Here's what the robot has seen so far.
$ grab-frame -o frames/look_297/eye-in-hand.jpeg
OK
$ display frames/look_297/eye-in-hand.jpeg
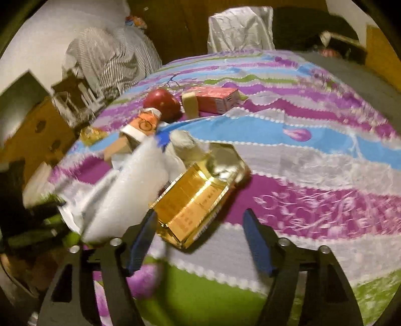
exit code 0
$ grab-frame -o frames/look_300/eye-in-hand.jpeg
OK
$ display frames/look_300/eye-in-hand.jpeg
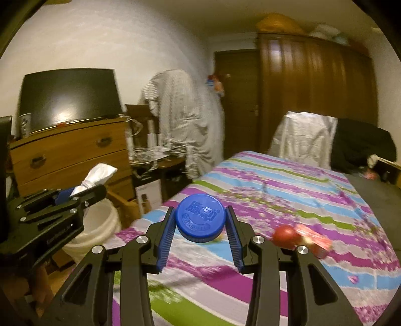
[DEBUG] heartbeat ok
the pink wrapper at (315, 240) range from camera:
30.0 centimetres
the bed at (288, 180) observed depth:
74.1 centimetres
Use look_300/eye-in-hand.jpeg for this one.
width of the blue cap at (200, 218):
3.6 centimetres
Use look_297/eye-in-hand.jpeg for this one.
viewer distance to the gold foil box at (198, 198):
13.1 centimetres
